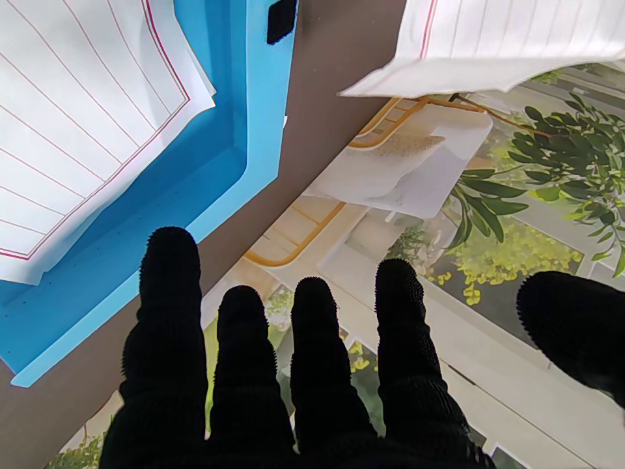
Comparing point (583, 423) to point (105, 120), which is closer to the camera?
point (105, 120)

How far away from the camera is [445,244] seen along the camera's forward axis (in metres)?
0.553

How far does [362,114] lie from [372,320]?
34.8 cm

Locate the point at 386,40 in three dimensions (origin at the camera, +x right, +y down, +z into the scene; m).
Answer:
(0.107, -0.281, 0.513)

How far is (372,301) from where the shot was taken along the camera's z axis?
52.6 centimetres

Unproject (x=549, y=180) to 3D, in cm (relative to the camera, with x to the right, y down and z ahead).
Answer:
(39.1, -9.0, 58.6)

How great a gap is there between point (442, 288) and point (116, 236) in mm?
439

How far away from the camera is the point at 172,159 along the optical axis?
284 millimetres

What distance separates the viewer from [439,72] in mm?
245

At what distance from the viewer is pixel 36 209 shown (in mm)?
204

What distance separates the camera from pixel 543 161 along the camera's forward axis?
60.4cm

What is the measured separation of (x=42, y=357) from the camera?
0.691 feet

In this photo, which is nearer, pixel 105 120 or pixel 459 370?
pixel 105 120

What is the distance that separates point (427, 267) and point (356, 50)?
32.2 cm

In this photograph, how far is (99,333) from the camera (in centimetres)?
37.2

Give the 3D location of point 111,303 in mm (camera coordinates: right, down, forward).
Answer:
(-134, 46, 236)

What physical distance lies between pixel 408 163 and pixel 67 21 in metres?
0.532

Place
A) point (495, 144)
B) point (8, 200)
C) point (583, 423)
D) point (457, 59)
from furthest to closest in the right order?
point (495, 144)
point (583, 423)
point (457, 59)
point (8, 200)

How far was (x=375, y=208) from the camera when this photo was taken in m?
0.584

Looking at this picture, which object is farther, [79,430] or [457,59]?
[79,430]

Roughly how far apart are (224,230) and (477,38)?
1.149 ft

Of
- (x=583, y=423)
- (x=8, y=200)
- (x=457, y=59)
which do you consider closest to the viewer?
(x=8, y=200)

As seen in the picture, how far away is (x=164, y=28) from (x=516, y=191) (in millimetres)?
562
